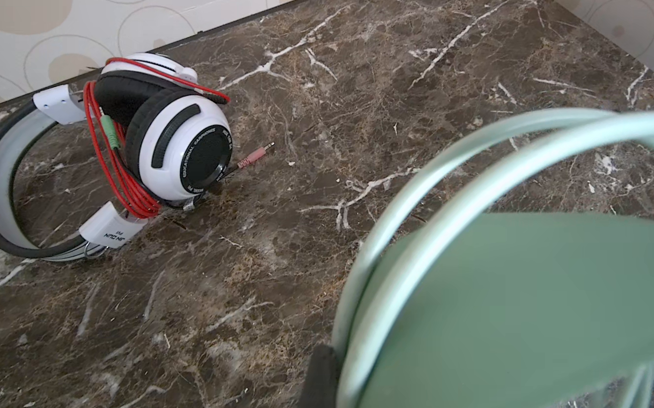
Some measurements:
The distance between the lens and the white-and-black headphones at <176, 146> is 0.287 m.
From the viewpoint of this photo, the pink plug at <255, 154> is 0.376 m away.
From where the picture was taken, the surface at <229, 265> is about 0.332 m away.
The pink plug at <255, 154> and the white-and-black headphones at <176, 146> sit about 0.101 m from each other.
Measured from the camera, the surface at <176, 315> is 0.313 m away.
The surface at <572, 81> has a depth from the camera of 0.445 m.
